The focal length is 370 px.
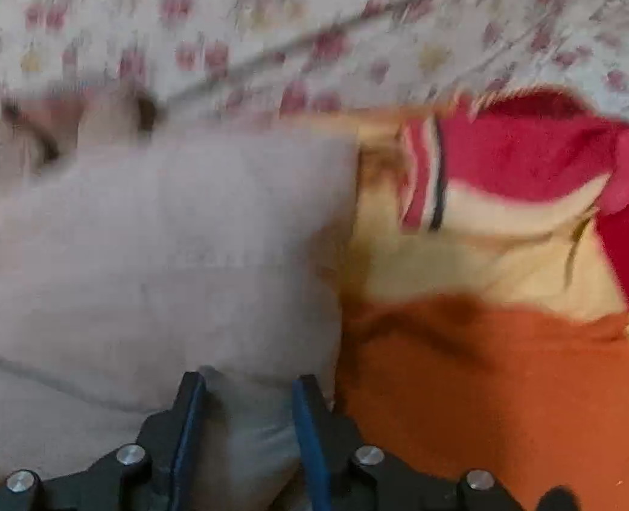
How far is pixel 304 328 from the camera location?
12.2 cm

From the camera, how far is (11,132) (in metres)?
0.218

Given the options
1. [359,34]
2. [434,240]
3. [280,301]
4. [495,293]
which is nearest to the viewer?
[280,301]

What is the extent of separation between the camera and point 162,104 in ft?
0.823

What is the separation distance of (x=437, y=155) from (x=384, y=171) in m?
0.037

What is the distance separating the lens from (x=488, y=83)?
26.4 centimetres

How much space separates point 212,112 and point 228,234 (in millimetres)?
165

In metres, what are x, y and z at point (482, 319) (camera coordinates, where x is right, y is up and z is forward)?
(0.078, -0.027, 0.156)

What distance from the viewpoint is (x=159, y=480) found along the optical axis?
6.1 centimetres

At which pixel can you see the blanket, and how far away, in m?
(505, 391), 0.135 m

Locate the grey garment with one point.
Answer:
(143, 265)

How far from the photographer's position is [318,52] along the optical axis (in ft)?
0.809

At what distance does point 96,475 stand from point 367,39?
293 millimetres

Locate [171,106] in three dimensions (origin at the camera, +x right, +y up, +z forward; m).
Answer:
(-0.105, 0.117, 0.253)

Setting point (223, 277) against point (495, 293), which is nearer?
point (223, 277)

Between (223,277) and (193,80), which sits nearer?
(223,277)

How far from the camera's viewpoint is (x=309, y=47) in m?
0.244

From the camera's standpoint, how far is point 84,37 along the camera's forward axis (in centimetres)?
21.9

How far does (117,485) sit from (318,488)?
0.044m
